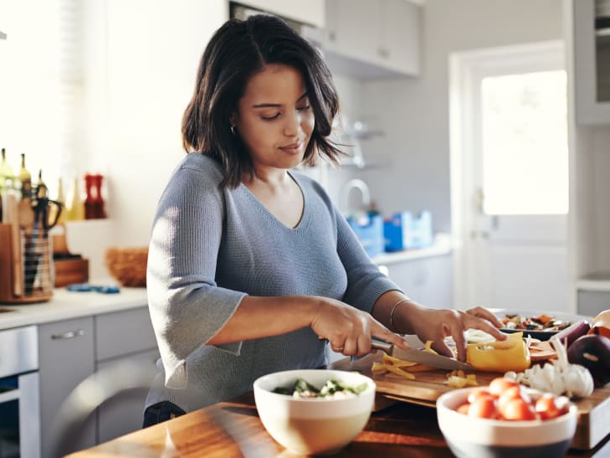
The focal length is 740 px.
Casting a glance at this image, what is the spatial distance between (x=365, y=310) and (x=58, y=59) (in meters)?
2.28

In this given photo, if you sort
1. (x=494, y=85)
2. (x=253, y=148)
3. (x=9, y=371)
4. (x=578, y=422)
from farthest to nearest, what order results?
(x=494, y=85) → (x=9, y=371) → (x=253, y=148) → (x=578, y=422)

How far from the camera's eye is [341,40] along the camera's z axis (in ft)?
13.5

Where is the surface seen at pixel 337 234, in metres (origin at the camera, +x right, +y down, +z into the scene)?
(0.07, 0.01, 1.70)

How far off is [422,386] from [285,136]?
546 millimetres

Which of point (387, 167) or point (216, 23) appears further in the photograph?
point (387, 167)

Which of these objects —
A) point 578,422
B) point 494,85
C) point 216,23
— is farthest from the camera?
point 494,85

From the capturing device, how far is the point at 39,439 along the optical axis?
2247mm

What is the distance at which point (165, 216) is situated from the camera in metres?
1.27

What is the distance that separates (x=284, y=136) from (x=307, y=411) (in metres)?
0.66

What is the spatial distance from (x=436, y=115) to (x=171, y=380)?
12.8ft

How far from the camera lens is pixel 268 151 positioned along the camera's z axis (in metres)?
1.45

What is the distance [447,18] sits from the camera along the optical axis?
16.0 feet

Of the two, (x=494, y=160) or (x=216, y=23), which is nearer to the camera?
(x=216, y=23)

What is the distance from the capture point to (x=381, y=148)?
515 centimetres

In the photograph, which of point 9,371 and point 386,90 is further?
point 386,90

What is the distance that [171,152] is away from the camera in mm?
3160

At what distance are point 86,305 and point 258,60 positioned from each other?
1.31 metres

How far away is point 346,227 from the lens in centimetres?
171

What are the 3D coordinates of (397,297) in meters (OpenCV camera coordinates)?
(0.19, 0.14, 1.57)

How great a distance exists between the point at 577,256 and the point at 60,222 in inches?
89.7

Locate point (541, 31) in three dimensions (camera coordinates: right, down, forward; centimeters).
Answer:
(142, -119, 455)

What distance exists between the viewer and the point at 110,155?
3.34 meters
